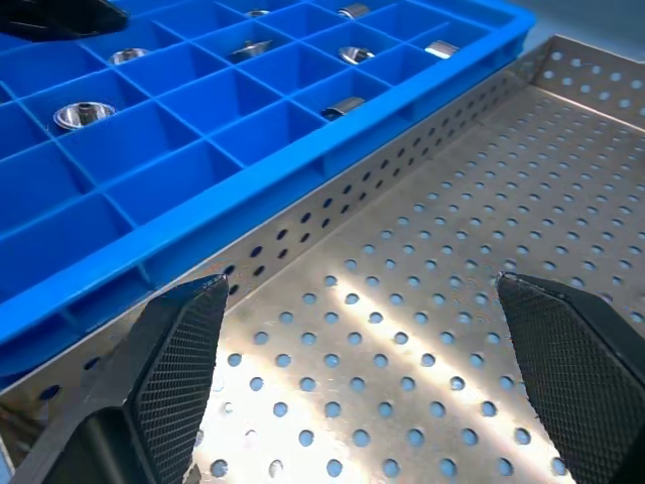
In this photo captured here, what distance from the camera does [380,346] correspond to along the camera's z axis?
195mm

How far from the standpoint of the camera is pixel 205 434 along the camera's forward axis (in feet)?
0.553

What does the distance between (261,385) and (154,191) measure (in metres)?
0.116

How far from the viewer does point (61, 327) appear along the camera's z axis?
145 mm

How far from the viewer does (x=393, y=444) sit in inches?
6.64

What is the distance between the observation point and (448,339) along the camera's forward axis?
20.0 centimetres

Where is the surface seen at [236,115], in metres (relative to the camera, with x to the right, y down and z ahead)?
(-0.058, -0.092, 0.289)

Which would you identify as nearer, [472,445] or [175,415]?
[175,415]

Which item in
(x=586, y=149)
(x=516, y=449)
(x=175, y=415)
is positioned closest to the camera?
(x=175, y=415)

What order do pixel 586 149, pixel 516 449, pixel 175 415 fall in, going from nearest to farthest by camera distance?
pixel 175 415 < pixel 516 449 < pixel 586 149

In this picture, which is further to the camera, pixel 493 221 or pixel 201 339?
pixel 493 221

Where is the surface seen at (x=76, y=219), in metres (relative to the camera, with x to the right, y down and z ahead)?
(-0.112, -0.011, 0.185)

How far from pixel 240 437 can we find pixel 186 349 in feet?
0.367

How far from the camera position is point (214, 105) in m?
0.272

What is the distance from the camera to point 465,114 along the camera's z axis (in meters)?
0.285

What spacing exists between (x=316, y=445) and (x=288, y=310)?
6.6 centimetres

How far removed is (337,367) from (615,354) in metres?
0.137

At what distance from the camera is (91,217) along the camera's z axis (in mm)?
190

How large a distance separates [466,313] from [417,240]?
52 millimetres

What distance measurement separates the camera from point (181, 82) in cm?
29.9

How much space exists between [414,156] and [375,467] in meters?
0.186

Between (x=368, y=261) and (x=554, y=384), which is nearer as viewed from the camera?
(x=554, y=384)

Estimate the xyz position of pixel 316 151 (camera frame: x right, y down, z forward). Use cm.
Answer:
(0.1, -4.4, 19.4)
